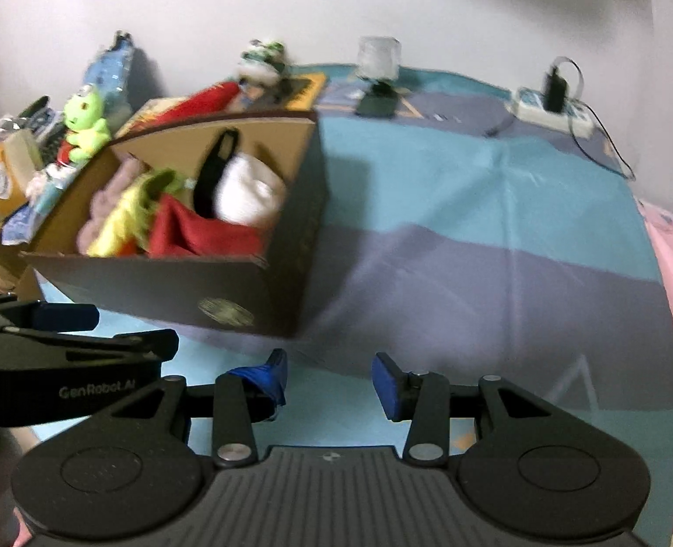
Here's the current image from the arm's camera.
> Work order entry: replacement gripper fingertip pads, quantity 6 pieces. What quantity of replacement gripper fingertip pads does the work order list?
The work order lists 6 pieces.
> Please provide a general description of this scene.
A black two-fingered gripper with blue fingertips is positioned over a surface covered with a striped cloth. An open box holding soft, colorful items stands on the left, with assorted objects gathered around and behind it. A power strip with a black plug and cable rests near the wall at the back right.
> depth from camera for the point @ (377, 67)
473 mm.
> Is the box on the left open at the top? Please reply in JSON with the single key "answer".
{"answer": "yes"}
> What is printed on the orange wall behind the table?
The wall is white and appears plain.
